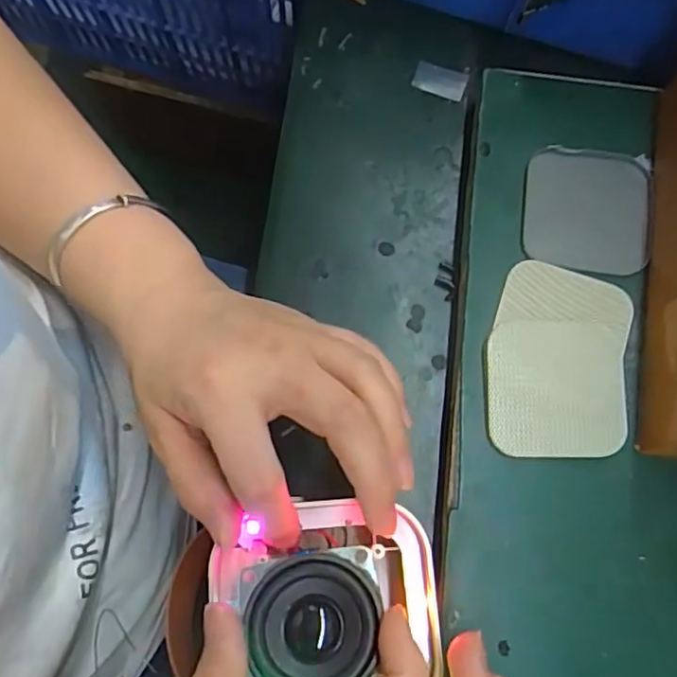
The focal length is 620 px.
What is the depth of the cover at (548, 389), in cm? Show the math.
Edges: (486, 389), (625, 389)
Physical size: about 6.7 cm
Apparent size = 625 - 486 = 139 px
Distance from the camera = focal length * physical size / apparent size = 620 * 6.7 / 139 = 29.9 cm
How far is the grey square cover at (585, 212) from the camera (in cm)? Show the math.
Edges: (586, 149), (586, 273)
Physical size: about 6.4 cm
Apparent size = 273 - 149 = 124 px
Distance from the camera = focal length * physical size / apparent size = 620 * 6.4 / 124 = 32.0 cm
